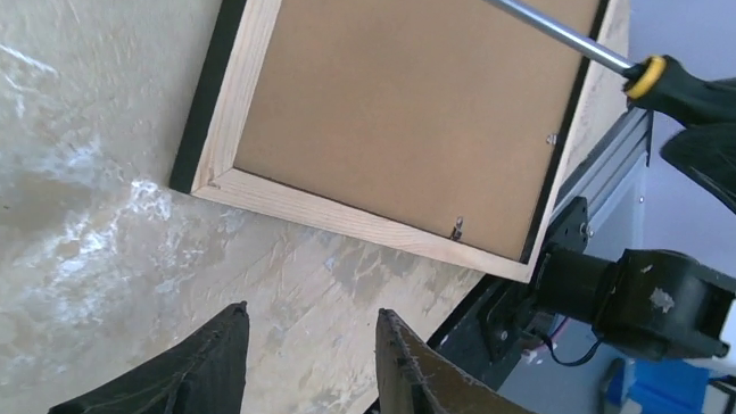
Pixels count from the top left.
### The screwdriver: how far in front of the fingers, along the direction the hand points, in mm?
77 millimetres

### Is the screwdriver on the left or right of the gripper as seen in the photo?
Right

